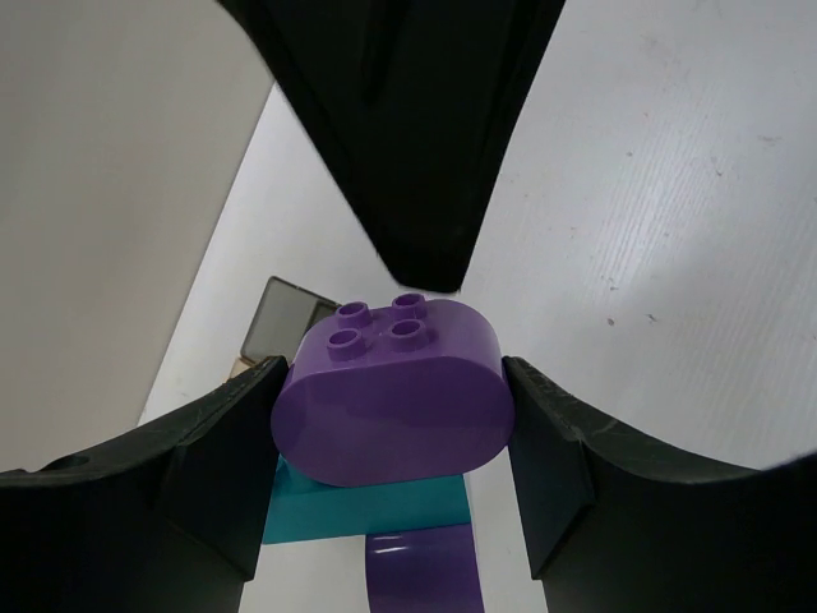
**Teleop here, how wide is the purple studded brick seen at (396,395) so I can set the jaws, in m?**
0.05

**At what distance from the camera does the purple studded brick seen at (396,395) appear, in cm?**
12

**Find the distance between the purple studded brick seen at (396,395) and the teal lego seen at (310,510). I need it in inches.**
2

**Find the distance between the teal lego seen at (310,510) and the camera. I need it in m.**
0.14

